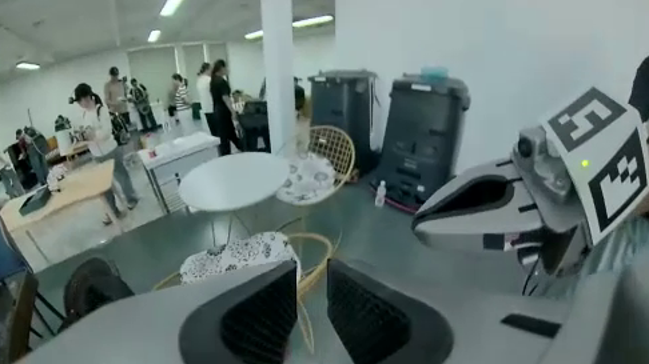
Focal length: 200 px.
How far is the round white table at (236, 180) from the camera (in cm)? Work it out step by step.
True size ~ 47.6 cm
Endpoints: (184, 199), (287, 163)
Size in the image = sqrt((287 - 184)**2 + (199 - 163)**2) = 109 px
Depth = focal length * true size / size in the image = 200 * 47.6 / 109 = 87.3 cm
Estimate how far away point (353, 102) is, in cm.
173.4
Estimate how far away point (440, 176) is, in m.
1.343
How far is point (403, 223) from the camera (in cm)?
145.9
